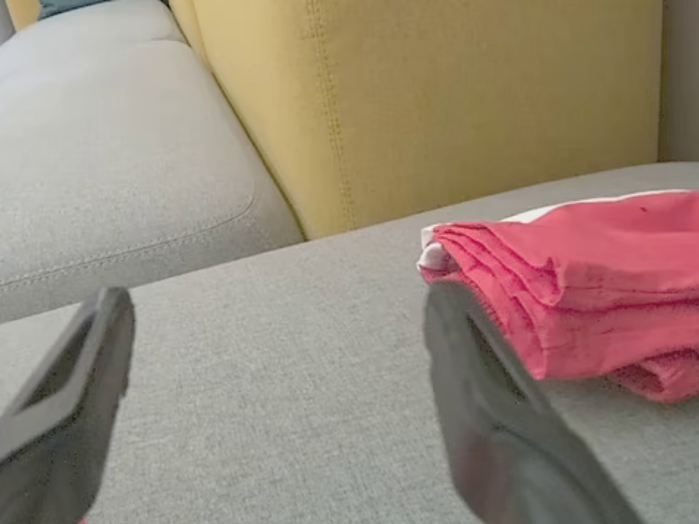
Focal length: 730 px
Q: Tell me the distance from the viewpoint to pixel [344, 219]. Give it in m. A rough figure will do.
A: 0.63
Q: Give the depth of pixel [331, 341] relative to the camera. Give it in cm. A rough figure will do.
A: 35
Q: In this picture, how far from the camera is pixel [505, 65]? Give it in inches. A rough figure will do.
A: 23
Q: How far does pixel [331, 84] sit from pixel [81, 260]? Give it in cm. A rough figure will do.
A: 26
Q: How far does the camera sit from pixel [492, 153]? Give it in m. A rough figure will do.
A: 0.60
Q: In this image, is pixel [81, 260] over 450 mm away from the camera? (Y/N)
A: Y
